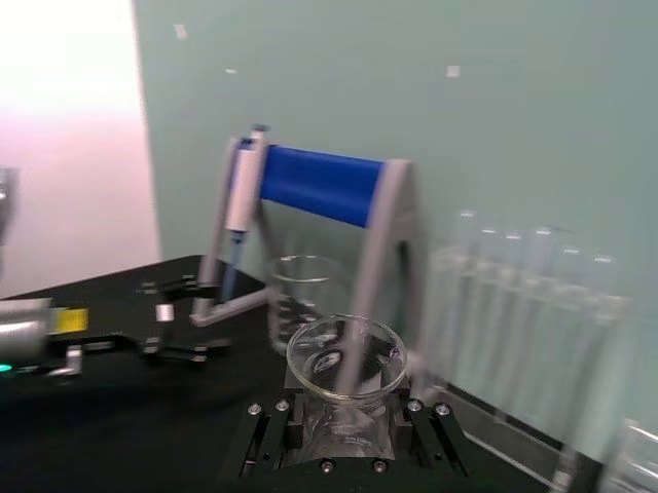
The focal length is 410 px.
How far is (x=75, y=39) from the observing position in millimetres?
848

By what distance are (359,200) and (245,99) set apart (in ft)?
1.238

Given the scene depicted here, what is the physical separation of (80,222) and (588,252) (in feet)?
3.338

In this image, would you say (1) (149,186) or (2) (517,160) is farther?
(1) (149,186)

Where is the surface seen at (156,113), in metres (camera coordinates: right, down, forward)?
(-0.396, -0.312, 0.940)

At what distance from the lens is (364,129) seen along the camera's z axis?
51.5cm

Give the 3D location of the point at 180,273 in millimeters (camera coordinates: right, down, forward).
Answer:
(-279, 52, 772)

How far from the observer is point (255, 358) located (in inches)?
20.72

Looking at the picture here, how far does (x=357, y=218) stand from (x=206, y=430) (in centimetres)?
26.5

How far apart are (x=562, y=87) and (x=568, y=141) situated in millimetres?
46

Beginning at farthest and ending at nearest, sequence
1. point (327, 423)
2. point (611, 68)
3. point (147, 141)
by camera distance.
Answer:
point (147, 141)
point (611, 68)
point (327, 423)

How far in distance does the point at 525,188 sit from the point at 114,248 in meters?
0.975

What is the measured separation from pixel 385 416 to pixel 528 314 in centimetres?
31.7

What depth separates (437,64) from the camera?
1.395 feet

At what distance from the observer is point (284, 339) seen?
1.734 feet

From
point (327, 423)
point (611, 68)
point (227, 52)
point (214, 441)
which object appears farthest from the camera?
point (227, 52)

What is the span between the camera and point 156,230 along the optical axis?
109.0cm

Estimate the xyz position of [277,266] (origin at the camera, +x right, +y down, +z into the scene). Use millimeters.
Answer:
(-67, 27, 548)

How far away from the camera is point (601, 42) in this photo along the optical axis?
0.321 m

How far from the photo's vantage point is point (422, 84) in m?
0.443

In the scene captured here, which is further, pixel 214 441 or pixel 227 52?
pixel 227 52

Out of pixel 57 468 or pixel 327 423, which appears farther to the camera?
pixel 57 468

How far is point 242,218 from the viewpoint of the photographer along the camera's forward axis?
0.508 meters
